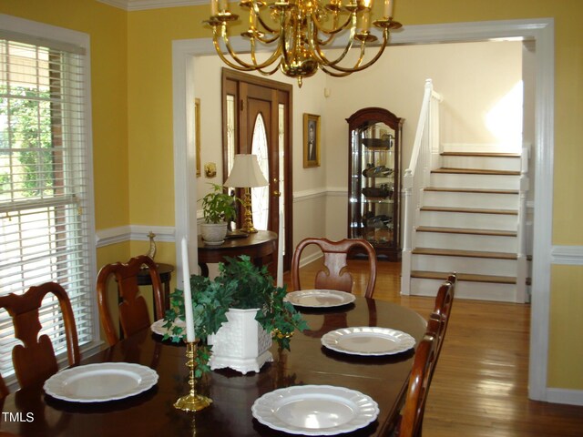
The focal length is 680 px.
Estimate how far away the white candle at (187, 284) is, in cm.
179.2
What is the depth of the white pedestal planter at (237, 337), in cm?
217.4
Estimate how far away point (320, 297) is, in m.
3.225
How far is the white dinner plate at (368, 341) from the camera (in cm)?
255.1
